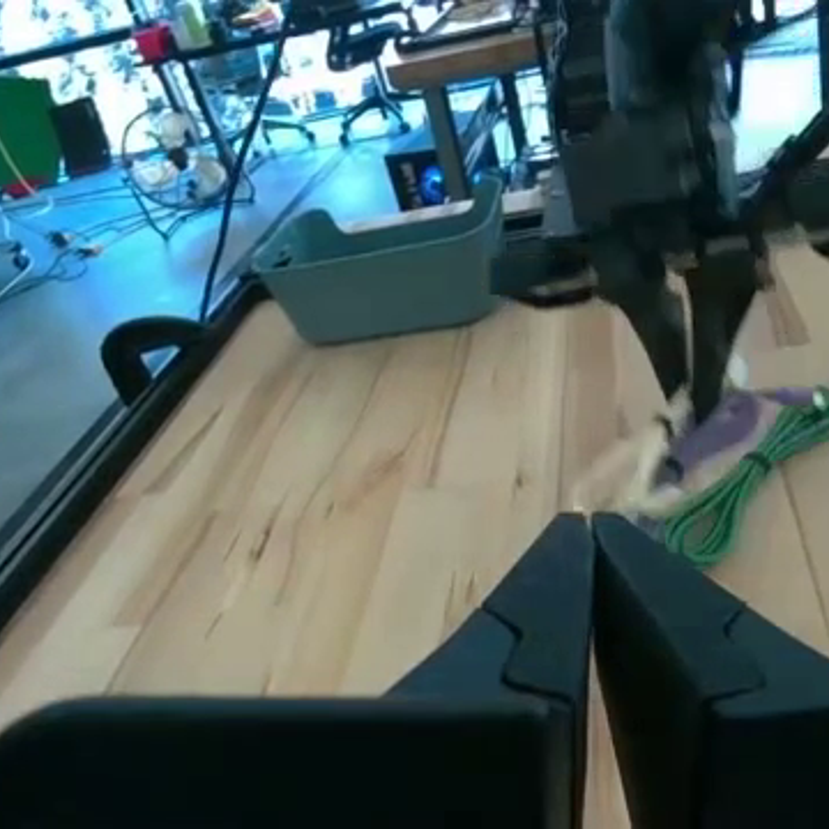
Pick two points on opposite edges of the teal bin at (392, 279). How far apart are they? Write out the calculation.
True size: about 19.7 cm
Edge pixels: (269, 290), (500, 246)
Apparent size = sqrt((500 - 269)^2 + (290 - 246)^2) = 235 px
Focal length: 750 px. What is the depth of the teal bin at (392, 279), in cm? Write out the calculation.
Depth = focal length * true size / apparent size = 750 * 19.7 / 235 = 62.9 cm
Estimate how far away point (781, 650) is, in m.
0.066
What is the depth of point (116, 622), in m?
0.427
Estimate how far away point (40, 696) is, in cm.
39.2
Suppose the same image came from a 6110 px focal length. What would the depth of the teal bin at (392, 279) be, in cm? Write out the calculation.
Depth = focal length * true size / apparent size = 6110 * 19.7 / 235 = 512.2 cm
